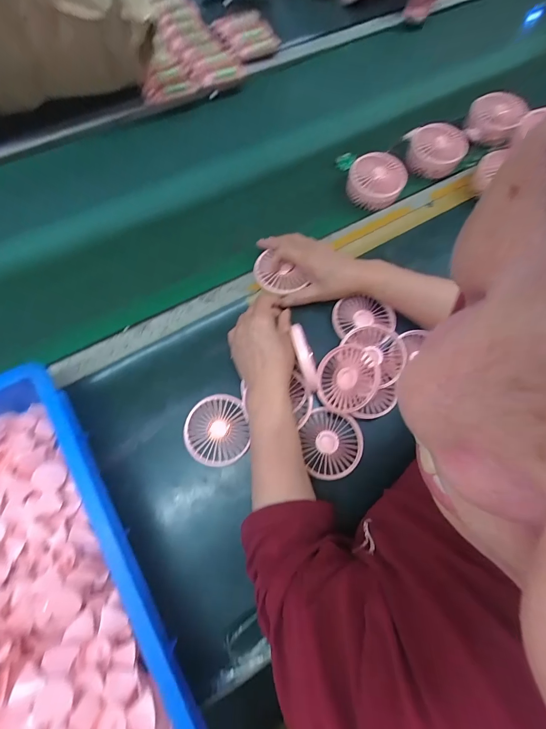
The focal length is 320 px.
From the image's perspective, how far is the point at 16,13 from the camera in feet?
1.506

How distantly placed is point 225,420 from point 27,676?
28.8 cm

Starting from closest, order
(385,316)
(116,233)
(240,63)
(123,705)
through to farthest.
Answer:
(123,705) < (385,316) < (116,233) < (240,63)

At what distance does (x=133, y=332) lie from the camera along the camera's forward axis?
457 millimetres

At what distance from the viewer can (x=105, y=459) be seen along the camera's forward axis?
1.344 ft

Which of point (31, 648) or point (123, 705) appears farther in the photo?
point (31, 648)

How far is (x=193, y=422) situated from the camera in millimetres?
417

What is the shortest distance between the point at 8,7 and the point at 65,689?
0.829 m

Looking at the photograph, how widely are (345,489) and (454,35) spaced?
112.4 cm

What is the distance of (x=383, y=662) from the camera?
146mm

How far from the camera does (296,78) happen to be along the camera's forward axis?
2.127 feet

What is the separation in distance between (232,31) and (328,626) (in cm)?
96.9

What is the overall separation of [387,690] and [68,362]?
1.554ft

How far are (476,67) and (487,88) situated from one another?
0.047 meters

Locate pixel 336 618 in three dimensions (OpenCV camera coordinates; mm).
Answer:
(35, 140, 178)

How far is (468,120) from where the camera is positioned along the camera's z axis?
1.891 ft

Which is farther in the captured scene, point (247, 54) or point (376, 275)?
point (247, 54)

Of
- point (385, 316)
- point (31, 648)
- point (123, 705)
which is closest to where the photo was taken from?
point (123, 705)

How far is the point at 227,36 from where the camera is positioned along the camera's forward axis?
663 mm

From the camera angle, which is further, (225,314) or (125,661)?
(225,314)

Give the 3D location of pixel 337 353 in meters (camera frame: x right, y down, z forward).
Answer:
(0.089, -0.016, 0.443)

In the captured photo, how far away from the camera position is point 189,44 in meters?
0.660

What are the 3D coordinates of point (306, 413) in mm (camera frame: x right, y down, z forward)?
(45, 65, 422)
